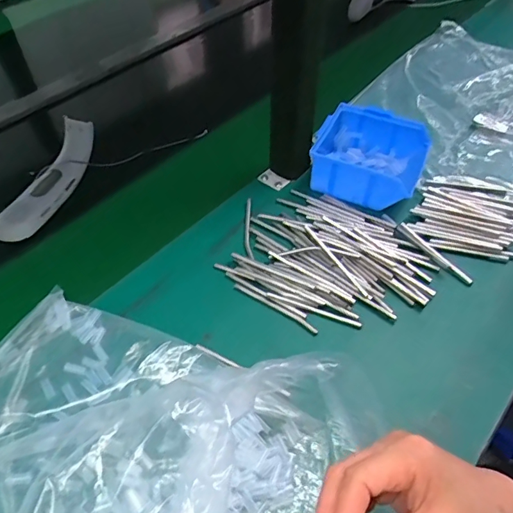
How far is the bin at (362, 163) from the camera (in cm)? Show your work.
Edge pixels: (316, 137), (421, 173)
Actual size ≈ 14.9 cm
Size in pixels = √((421 − 316)² + (173 − 137)²) = 111 px
Focal length ≈ 450 px
Distance = focal length × actual size / size in pixels = 450 × 14.9 / 111 = 60.4 cm
